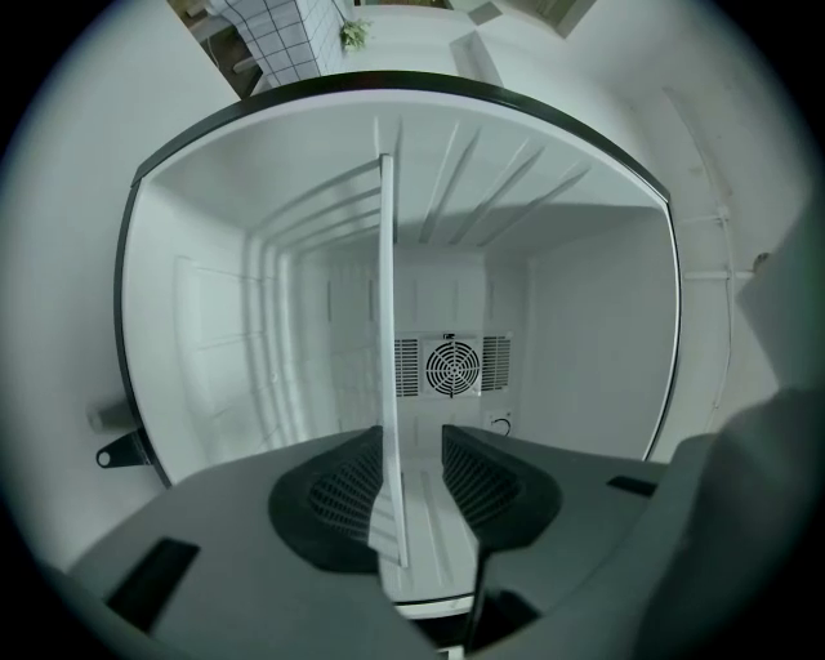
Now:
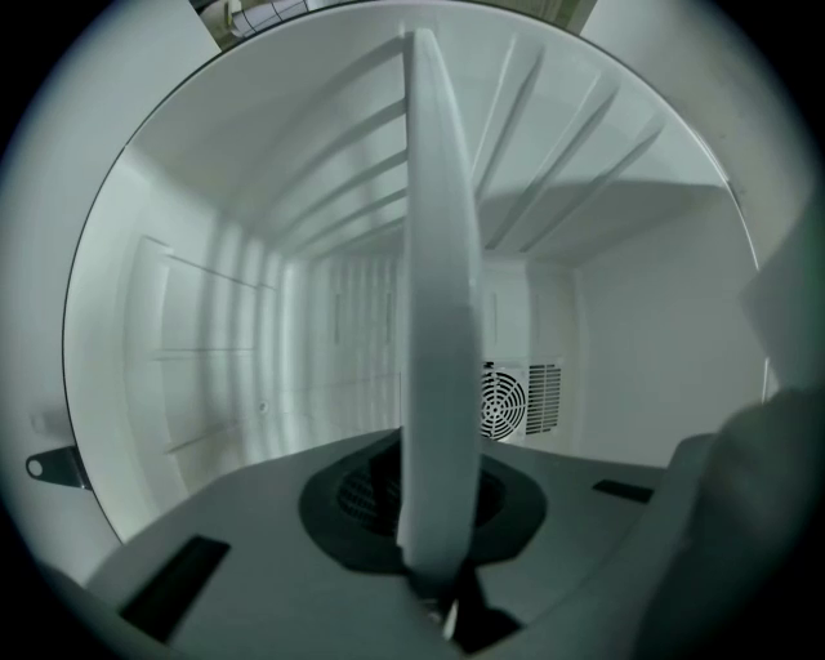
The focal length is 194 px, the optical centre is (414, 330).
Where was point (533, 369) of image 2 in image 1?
[486, 339]
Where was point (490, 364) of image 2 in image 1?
[451, 335]
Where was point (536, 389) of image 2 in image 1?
[489, 356]
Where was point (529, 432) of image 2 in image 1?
[483, 389]
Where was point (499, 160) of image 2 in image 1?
[451, 192]
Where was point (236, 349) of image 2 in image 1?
[250, 333]
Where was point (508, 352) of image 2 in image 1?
[466, 326]
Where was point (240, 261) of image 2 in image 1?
[246, 261]
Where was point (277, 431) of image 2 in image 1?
[285, 395]
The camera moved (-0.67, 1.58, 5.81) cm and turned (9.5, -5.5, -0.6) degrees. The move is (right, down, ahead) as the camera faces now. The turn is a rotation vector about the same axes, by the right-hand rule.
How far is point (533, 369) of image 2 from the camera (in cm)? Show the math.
In image 1: (486, 339)
Lens distortion: too large to triangulate
Depth by eye ≈ 21.5 cm
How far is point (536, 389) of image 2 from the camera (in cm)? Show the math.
In image 1: (489, 356)
Lens distortion: too large to triangulate
Depth by eye ≈ 21.4 cm
